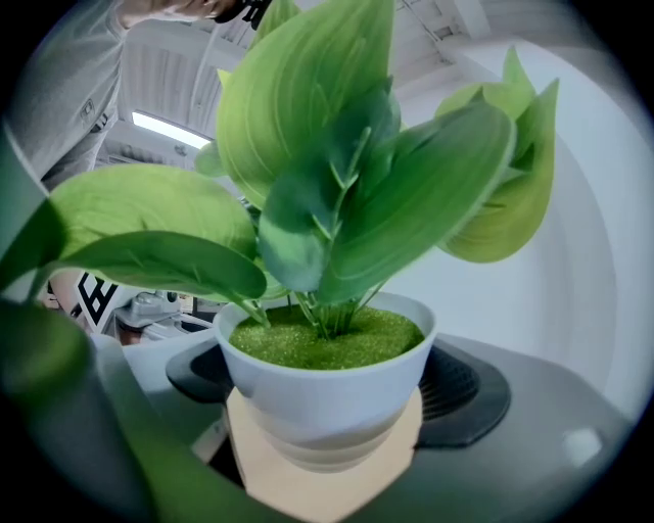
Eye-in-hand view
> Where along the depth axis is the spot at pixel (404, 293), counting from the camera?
651 millimeters
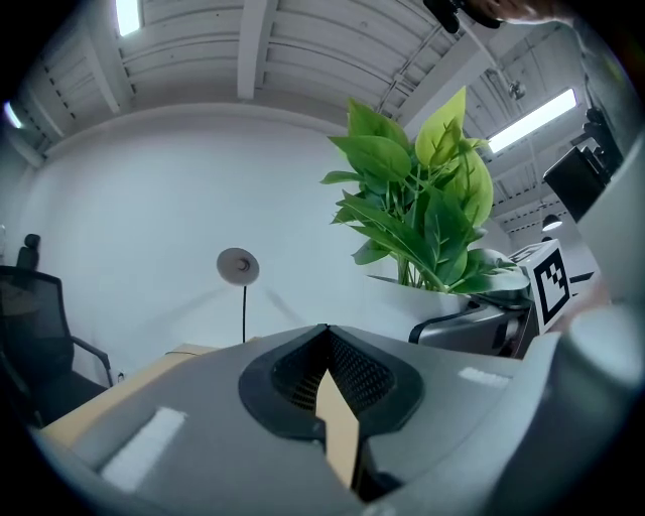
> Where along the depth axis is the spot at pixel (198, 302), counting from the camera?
662 millimeters
